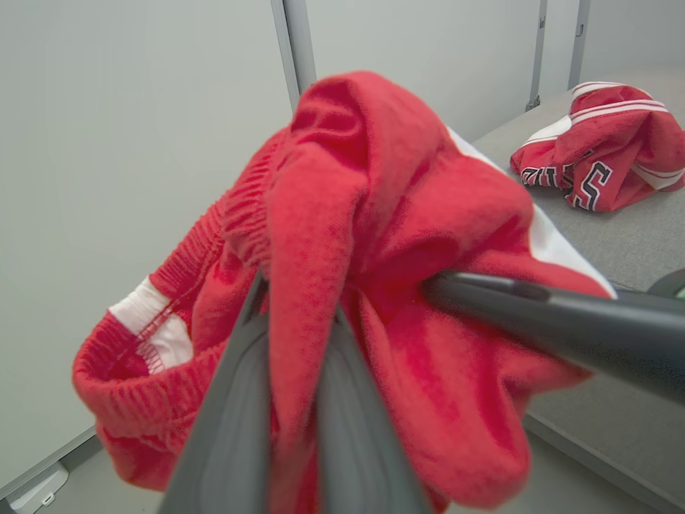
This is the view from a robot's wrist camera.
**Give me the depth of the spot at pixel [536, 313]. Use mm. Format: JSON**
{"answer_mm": 90}

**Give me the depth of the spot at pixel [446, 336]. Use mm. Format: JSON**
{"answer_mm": 101}

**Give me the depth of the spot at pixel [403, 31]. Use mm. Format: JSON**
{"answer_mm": 830}

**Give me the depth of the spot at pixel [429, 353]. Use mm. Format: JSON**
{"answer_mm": 97}

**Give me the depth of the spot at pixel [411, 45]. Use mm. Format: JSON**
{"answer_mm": 866}

